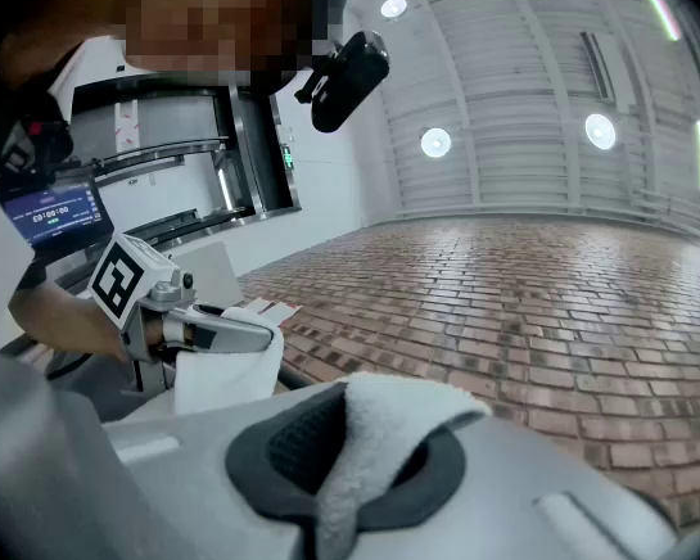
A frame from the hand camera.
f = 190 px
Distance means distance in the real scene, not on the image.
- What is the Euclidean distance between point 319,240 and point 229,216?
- Between point 319,240 and point 229,216, the distance is 140.2 centimeters.
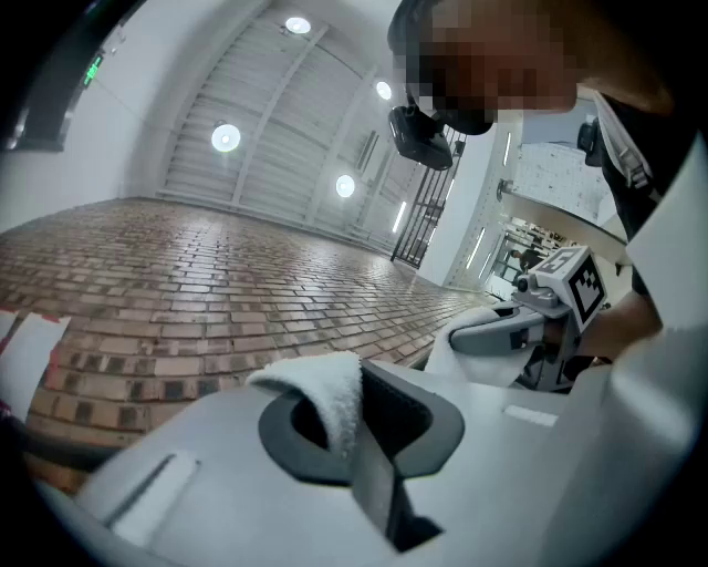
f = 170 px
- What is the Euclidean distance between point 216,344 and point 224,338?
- Between point 216,344 and point 224,338, the distance is 3.9 centimeters.
